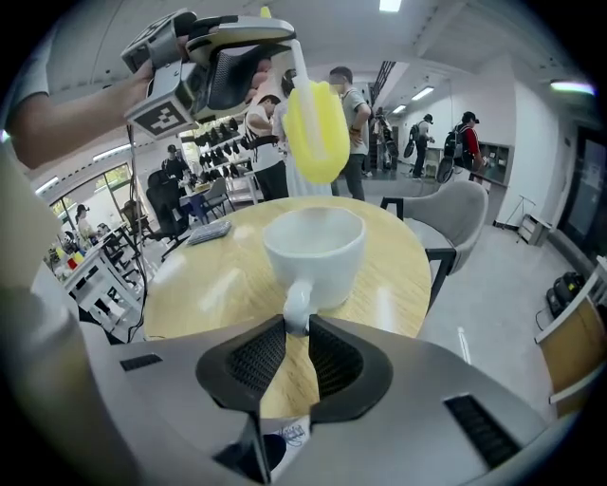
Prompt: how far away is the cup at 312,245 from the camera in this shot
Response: 0.163 m.

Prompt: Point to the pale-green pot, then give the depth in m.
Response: No pale-green pot visible.

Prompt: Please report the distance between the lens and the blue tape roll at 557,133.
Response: Not in frame.

